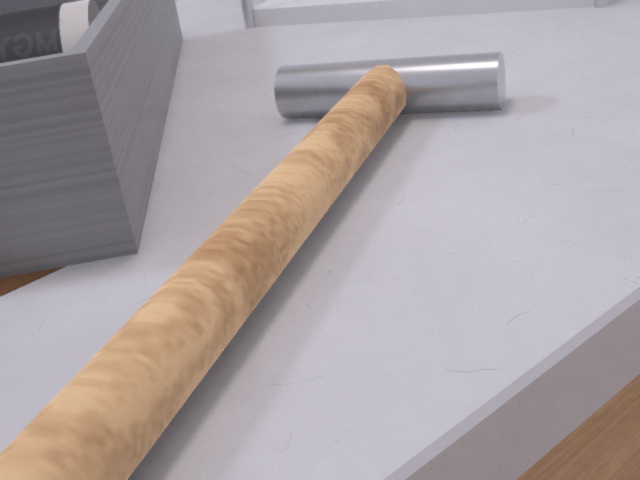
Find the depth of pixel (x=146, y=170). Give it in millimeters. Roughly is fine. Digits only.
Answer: 375
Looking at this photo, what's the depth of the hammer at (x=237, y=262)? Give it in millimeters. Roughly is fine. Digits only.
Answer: 249
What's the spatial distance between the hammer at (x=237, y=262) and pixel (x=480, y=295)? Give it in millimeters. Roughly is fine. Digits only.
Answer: 72
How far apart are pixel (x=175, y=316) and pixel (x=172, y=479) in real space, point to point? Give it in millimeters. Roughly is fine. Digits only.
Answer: 41
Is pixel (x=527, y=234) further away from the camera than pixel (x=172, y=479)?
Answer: yes
